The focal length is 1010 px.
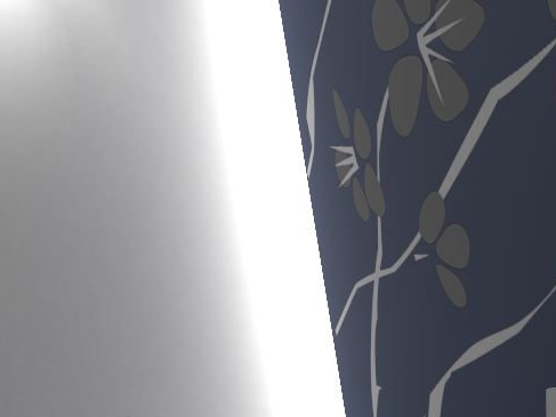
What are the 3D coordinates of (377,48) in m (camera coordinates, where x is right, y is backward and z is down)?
(0.38, -3.86, -0.61)

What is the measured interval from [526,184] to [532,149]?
0.11m

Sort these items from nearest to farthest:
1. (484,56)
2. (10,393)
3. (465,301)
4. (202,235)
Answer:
(484,56)
(465,301)
(10,393)
(202,235)

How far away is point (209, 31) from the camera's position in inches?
196

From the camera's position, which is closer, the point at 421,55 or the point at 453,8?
the point at 453,8

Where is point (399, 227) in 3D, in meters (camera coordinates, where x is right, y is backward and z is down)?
(0.45, -3.89, 0.07)

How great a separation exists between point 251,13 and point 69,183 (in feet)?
4.16

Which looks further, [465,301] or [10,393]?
[10,393]

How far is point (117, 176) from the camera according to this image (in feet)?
15.6

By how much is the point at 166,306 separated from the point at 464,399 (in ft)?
5.42

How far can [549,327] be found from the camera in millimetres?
3052

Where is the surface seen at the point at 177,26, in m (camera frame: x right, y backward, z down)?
(-0.49, -4.92, -0.89)

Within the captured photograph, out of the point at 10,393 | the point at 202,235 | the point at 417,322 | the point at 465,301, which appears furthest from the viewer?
the point at 202,235

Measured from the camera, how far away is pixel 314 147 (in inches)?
181

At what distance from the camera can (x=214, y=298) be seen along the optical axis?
483 cm

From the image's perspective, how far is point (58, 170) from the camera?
184 inches

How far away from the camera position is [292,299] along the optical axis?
4.96 meters

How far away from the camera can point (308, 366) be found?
4.95m

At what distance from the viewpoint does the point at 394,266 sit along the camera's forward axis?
13.0 ft

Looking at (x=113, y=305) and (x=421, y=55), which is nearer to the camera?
(x=421, y=55)

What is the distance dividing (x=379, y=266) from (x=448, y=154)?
0.78m

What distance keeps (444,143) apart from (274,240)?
1638 mm

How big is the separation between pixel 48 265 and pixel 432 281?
1.84 meters
